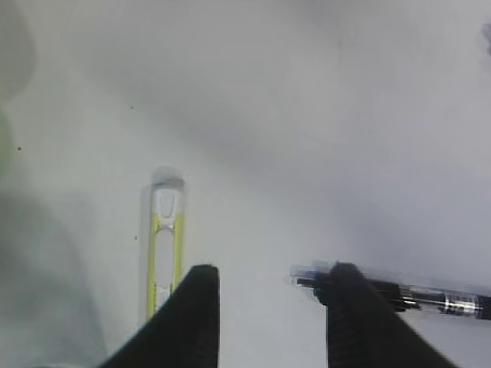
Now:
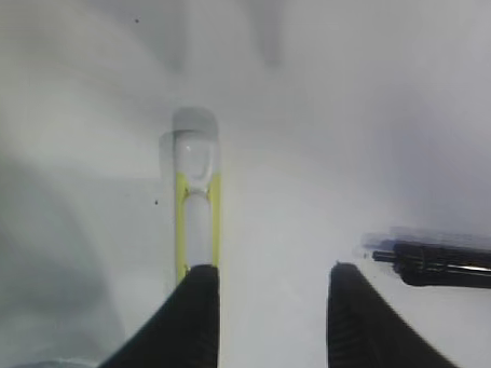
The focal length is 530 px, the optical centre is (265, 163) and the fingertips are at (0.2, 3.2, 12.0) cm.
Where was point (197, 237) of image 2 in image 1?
[165, 263]
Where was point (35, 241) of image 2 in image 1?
[42, 263]
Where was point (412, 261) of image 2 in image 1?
[327, 286]
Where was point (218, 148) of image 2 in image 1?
[183, 196]
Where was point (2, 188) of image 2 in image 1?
[23, 220]
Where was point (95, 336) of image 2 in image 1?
[82, 345]
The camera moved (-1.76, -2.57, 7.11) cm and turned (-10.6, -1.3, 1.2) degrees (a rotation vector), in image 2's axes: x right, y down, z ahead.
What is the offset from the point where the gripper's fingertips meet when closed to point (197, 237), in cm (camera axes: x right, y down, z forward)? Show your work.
Same point in image 1: (165, 263)
Lens distortion: small
With the camera's turn undone = (165, 263) rotated by (10.6, 1.3, -1.2) degrees = (180, 165)
Parallax in y = 165 − 237 = -72 px
Pixels from centre = 165 − 163 = 2 px
Depth = (focal length × move down − pixels from centre × move ahead) / parallax = (530 × (-2.57) − 2 × 7.11) / (-72) = (-1362.1 − 14.22) / (-72) = -1376.32 / (-72) = 19.1 cm
Right of the camera = (x − centre x) × depth / focal length = (197 − 265) × 19.1 / 530 = -2.5 cm
Down from the camera = (y − centre y) × depth / focal length = (237 − 163) × 19.1 / 530 = 2.7 cm
Offset = (right, down, depth) − fingertips = (-2.5, 2.7, 19.1) − (0.2, 3.2, 12.0) = (-2.7, -0.5, 7.1) cm
Between the fingers? no
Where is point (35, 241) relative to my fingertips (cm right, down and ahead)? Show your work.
Same point in image 1: (42, 263)
Lens distortion: small
With the camera's turn undone = (42, 263) rotated by (10.6, 1.3, -1.2) degrees = (61, 168)
Parallax in y = 168 − 241 = -73 px
Pixels from centre = 168 − 163 = 5 px
Depth = (focal length × move down − pixels from centre × move ahead) / parallax = (530 × (-2.57) − 5 × 7.11) / (-73) = (-1362.1 − 35.55) / (-73) = -1397.65 / (-73) = 19.1 cm
Right of the camera = (x − centre x) × depth / focal length = (35 − 265) × 19.1 / 530 = -8.3 cm
Down from the camera = (y − centre y) × depth / focal length = (241 − 163) × 19.1 / 530 = 2.8 cm
Offset = (right, down, depth) − fingertips = (-8.3, 2.8, 19.1) − (0.2, 3.2, 12.0) = (-8.5, -0.4, 7.1) cm
Between the fingers? no
